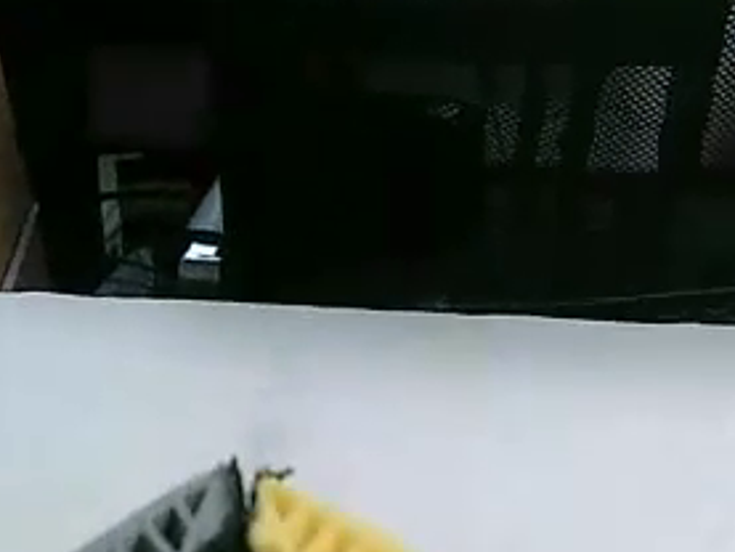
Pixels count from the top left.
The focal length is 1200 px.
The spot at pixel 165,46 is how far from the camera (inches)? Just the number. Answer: 67.8
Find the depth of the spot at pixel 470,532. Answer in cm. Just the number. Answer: 42.1
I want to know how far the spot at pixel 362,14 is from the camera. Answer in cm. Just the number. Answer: 60.3
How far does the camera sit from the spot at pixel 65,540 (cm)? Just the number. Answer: 40.4
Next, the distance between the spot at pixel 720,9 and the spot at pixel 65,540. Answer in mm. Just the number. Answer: 385
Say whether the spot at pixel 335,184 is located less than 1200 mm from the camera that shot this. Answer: yep
